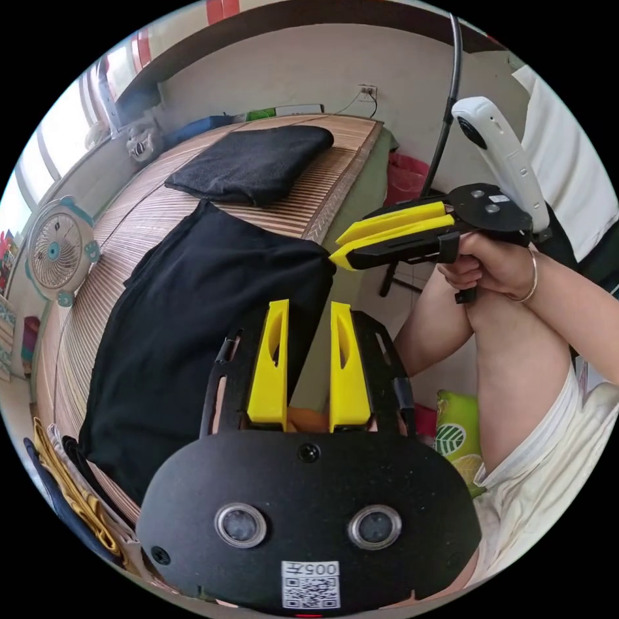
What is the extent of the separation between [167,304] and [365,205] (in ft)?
1.457

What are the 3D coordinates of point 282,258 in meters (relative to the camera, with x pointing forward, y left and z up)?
(0.255, 0.039, 0.072)

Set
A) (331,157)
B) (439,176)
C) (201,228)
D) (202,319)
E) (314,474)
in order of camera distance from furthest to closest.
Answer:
(439,176) → (331,157) → (201,228) → (202,319) → (314,474)

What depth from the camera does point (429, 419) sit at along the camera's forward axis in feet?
1.675

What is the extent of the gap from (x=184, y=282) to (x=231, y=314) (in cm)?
11.7

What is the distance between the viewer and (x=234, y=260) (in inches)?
10.54

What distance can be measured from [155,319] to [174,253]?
13.3 cm

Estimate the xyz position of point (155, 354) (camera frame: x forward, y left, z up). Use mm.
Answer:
(221, 239, -67)

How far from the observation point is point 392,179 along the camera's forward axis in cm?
87.3

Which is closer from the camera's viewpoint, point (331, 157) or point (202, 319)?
point (202, 319)

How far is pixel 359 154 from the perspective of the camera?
42.2 centimetres

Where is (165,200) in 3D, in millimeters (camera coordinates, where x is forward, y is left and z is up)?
(419, 460, 349)

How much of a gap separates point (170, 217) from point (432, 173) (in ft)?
2.689

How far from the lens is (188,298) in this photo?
0.839 feet

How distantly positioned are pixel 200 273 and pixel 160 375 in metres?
0.170

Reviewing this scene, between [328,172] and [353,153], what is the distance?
162 millimetres

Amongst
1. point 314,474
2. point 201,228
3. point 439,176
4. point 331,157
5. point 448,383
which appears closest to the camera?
point 314,474

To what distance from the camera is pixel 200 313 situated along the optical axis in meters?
0.245

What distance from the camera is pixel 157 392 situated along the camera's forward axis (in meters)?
0.197

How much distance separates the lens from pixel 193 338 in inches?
9.08

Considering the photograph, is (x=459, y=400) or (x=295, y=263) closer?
(x=295, y=263)

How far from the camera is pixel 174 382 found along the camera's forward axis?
204mm

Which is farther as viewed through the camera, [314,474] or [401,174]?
[401,174]
